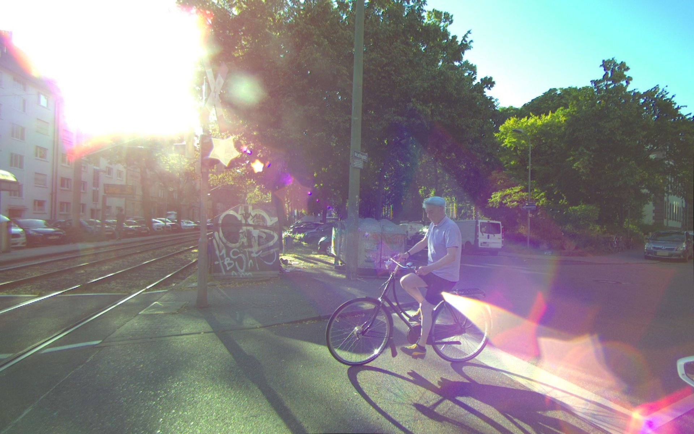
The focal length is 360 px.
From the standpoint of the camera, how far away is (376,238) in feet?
31.9

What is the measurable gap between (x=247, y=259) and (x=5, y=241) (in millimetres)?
11411

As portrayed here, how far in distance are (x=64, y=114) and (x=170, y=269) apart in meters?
43.9

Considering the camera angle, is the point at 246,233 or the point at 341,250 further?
the point at 341,250

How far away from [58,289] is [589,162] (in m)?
32.0

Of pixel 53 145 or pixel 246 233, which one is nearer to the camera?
pixel 246 233

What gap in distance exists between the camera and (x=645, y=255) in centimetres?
2053

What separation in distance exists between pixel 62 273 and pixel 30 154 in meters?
37.6

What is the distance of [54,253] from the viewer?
13.5 m

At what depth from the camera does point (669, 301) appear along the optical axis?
7416 mm

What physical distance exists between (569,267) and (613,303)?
22.9ft

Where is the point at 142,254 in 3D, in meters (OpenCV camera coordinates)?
(-8.97, 1.44, 15.43)

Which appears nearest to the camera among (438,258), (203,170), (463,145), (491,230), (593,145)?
(438,258)

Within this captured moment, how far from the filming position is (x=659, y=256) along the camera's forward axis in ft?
66.1

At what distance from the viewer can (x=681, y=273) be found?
1218cm

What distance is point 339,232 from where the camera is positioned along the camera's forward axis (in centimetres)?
1168

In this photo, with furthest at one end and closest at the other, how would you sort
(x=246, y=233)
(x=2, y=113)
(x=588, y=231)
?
(x=2, y=113) > (x=588, y=231) > (x=246, y=233)

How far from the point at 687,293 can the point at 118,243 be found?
22.8 metres

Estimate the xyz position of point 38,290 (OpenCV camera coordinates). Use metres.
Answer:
(-6.15, 1.36, 7.04)

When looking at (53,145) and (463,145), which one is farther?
(53,145)

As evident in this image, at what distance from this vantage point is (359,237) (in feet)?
31.7

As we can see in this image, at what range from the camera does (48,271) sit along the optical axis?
385 inches

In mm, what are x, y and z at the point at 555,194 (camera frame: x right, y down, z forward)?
(16552, -1965, 28636)
